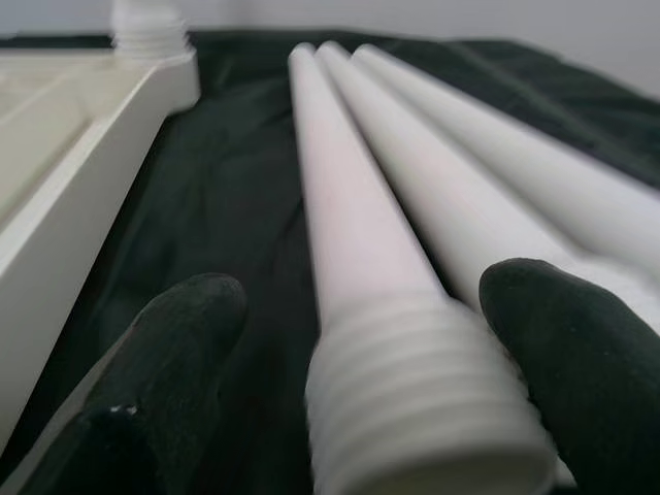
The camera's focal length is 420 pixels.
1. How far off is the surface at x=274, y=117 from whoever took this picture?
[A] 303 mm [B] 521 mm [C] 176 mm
[A]
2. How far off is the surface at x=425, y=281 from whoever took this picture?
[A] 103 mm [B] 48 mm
[A]
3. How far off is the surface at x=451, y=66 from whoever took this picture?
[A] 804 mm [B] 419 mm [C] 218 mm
[B]
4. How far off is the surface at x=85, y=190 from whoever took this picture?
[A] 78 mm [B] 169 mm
[B]
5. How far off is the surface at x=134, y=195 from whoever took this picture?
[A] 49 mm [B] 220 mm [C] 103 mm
[B]
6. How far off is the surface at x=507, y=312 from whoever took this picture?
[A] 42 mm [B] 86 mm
[B]
